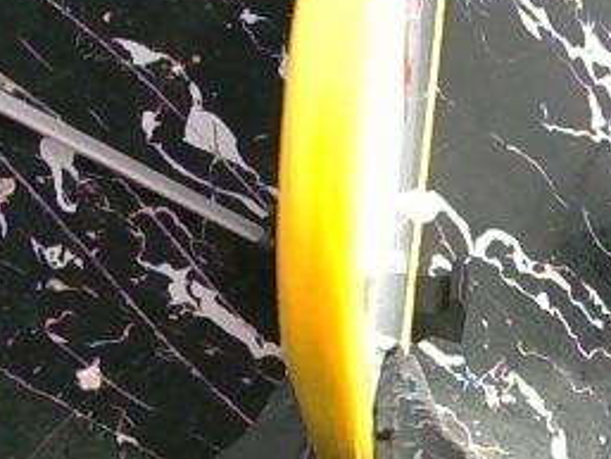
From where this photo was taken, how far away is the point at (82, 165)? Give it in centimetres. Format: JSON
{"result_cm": 23.8}
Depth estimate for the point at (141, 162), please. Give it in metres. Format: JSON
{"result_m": 0.249}
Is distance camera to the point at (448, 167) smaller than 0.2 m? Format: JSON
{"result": false}
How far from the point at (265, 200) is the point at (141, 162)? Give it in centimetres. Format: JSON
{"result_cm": 4.1}
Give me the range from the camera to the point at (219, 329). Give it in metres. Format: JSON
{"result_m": 0.252}
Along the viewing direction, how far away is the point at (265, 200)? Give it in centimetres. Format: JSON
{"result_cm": 27.4}
